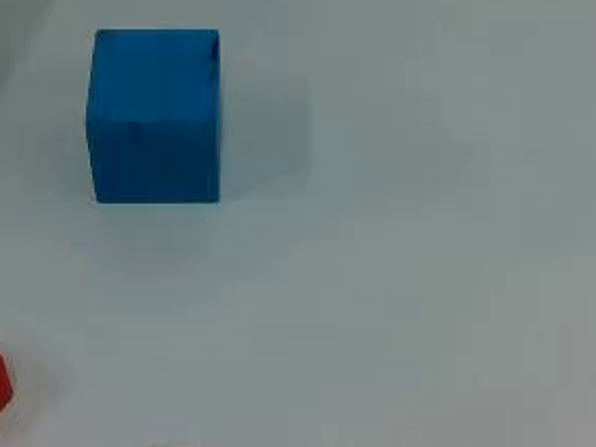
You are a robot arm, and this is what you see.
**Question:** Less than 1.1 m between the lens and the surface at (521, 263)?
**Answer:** Yes

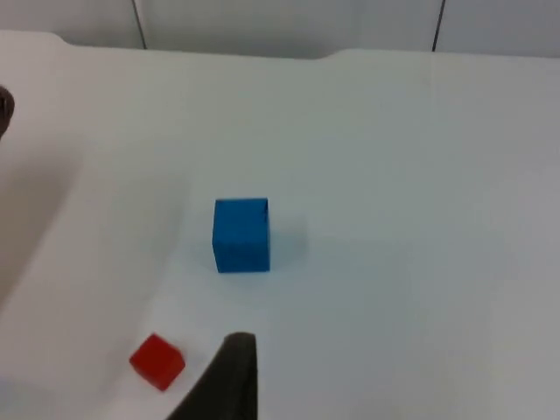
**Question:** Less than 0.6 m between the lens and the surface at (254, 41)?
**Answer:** No

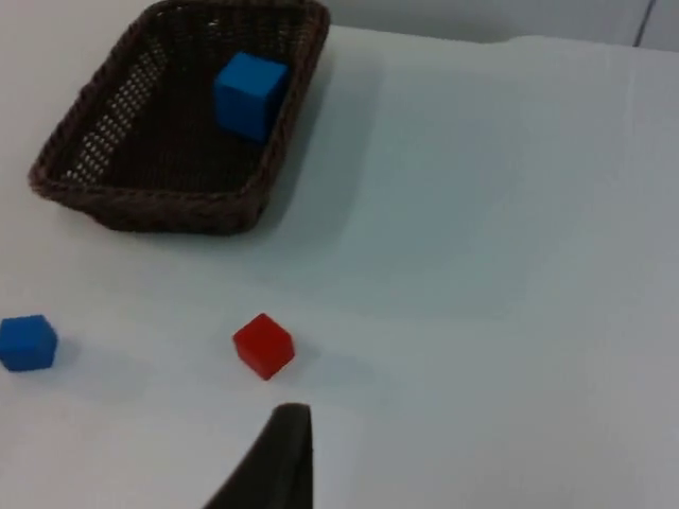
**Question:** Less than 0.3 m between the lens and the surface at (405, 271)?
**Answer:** No

